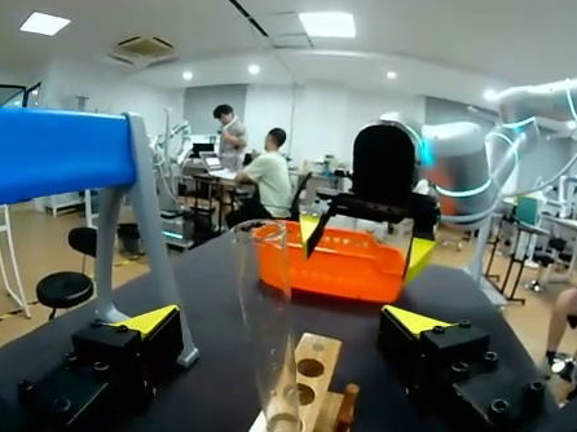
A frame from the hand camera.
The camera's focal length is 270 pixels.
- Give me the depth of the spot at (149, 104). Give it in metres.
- Approximately 4.93 metres.
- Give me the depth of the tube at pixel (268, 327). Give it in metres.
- Approximately 0.09 metres.
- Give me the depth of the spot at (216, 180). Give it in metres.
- Approximately 2.37 metres.
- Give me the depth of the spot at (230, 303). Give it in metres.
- Approximately 0.42 metres.
